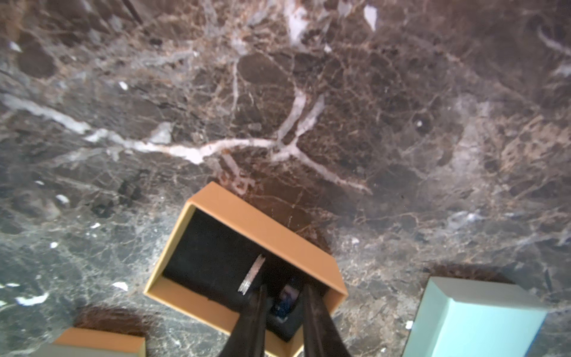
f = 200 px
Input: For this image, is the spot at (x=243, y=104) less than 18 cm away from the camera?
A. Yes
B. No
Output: A
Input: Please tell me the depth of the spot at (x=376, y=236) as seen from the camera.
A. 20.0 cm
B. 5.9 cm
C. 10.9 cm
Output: C
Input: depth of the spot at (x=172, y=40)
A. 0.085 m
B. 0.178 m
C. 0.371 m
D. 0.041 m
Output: A
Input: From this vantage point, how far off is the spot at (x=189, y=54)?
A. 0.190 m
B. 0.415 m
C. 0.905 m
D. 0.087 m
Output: D
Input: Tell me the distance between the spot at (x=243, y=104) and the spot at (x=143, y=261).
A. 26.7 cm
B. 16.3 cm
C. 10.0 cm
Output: C
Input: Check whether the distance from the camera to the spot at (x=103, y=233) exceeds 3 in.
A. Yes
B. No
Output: A
